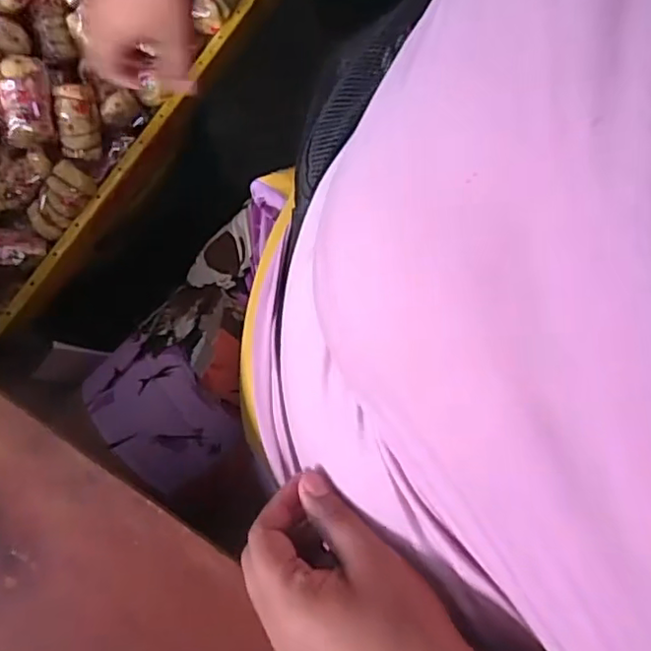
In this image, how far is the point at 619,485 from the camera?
18.5cm

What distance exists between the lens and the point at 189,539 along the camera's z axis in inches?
14.88

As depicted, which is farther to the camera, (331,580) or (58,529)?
(58,529)

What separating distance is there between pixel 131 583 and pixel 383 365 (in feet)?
0.748

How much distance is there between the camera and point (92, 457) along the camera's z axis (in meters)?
0.384

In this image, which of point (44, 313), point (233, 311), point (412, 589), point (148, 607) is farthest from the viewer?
point (44, 313)

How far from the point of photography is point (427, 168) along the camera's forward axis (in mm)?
208

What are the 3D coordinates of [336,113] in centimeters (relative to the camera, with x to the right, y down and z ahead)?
(0.5, -14.5, 41.5)

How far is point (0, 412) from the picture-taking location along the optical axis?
383mm

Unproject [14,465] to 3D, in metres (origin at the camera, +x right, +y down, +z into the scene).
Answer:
(-0.200, 0.089, 0.375)

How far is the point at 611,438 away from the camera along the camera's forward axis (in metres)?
0.181

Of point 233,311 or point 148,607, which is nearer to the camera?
point 148,607

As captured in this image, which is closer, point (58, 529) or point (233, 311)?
point (58, 529)

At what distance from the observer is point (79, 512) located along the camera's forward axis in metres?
0.371

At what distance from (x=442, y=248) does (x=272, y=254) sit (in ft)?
0.855

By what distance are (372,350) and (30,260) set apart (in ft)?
1.391

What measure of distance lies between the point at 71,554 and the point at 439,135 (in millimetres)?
322

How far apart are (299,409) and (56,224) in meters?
0.341

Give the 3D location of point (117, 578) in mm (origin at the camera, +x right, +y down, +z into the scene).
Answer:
(-127, 152, 362)

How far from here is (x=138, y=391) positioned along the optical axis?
1.614 feet

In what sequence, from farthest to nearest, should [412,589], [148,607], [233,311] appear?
1. [233,311]
2. [148,607]
3. [412,589]

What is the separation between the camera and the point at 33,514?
1.207 feet

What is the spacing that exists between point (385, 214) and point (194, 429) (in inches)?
12.29
